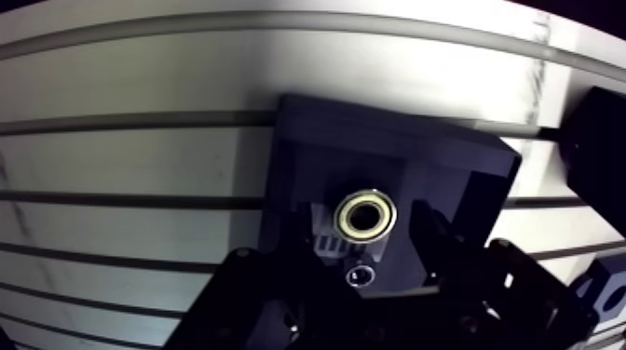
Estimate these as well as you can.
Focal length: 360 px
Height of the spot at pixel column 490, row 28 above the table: 0 mm
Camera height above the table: 173 mm
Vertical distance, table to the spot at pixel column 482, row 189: 17 mm
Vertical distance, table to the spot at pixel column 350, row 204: 20 mm
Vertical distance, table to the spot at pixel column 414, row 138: 31 mm
